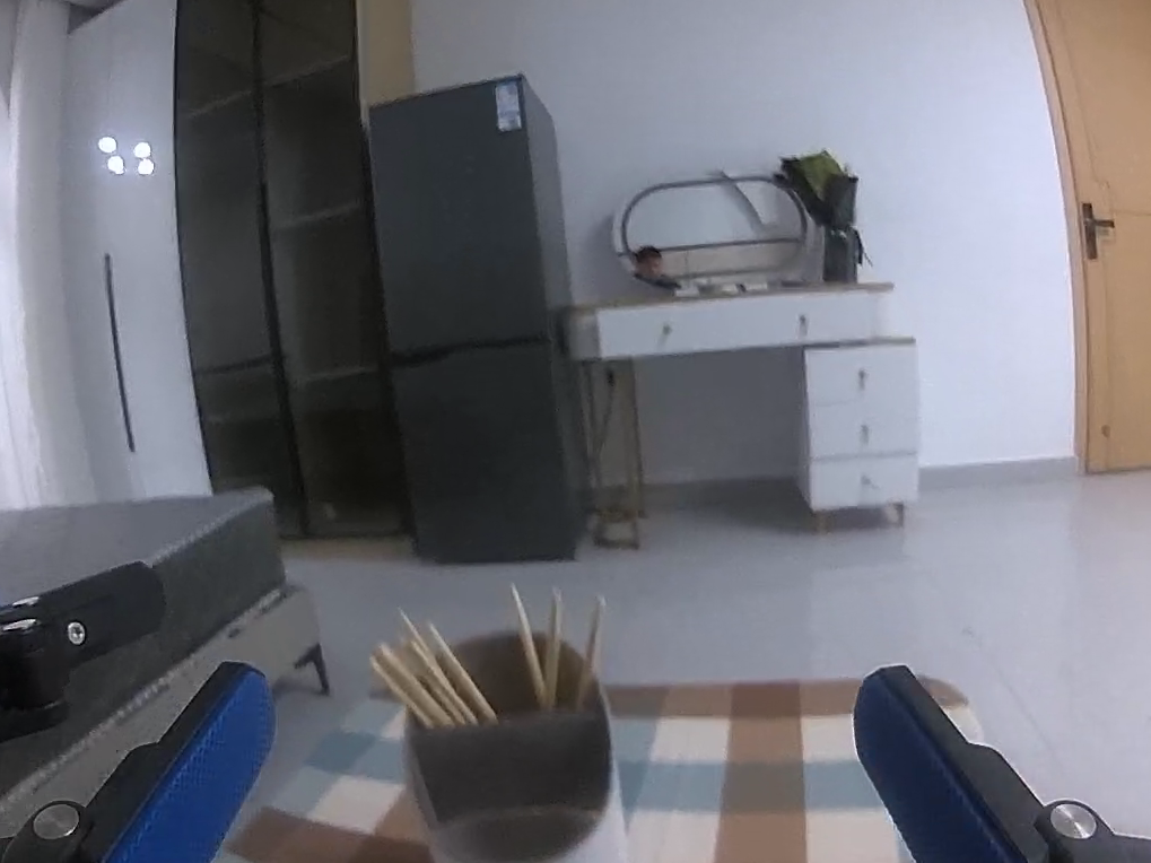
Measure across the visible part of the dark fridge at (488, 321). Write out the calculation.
Actual size ≈ 51.2 cm
Opposite edges: (387, 332), (563, 314)
Size in pixels = sqrt((563 - 387)^2 + (332 - 314)^2) = 177 px
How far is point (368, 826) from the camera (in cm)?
46.9
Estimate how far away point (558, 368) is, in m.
1.958
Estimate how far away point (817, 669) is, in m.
1.263
